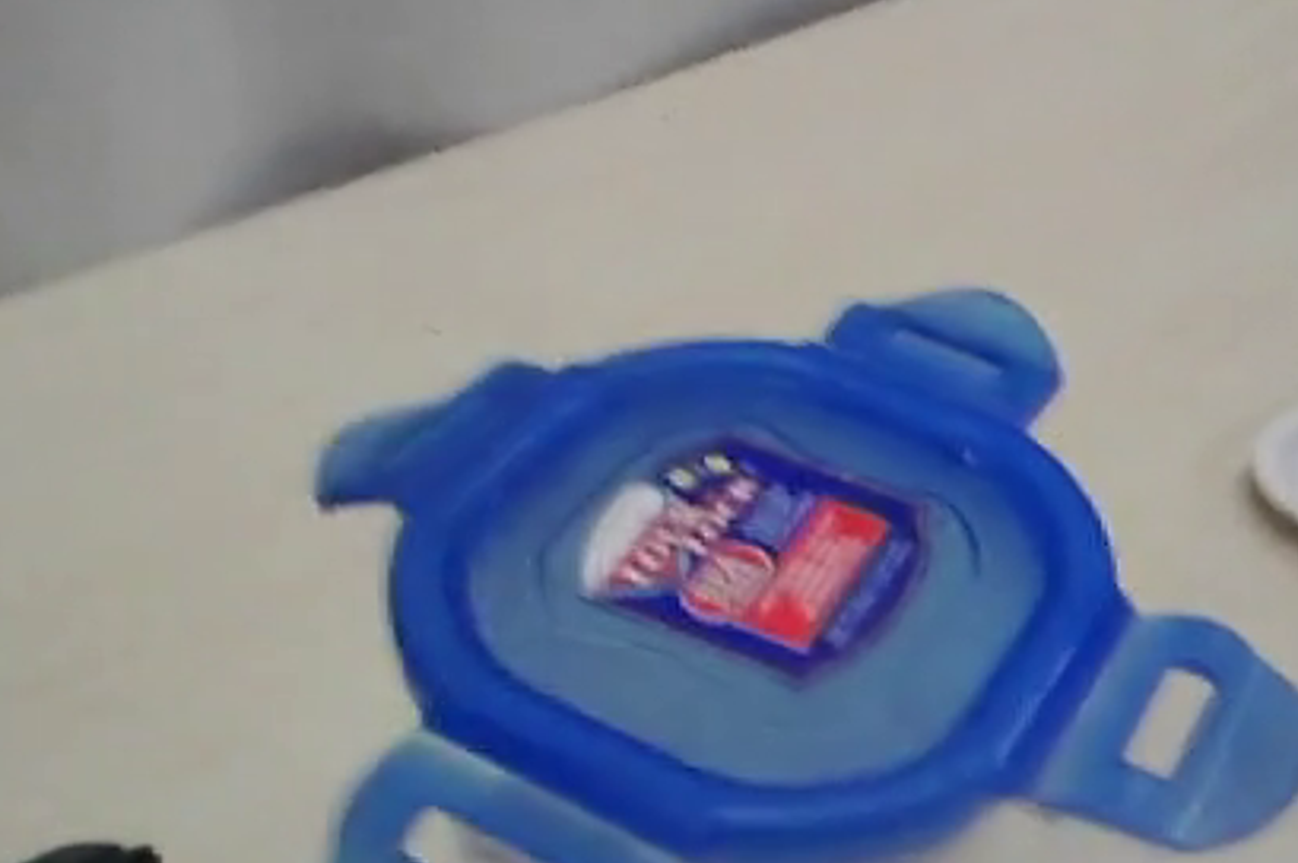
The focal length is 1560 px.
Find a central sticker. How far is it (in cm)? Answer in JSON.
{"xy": [747, 547], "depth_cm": 18.1}
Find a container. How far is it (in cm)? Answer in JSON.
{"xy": [753, 617], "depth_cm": 17.3}
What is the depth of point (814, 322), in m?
0.510
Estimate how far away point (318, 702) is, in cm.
38.5
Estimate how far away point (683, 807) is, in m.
0.153
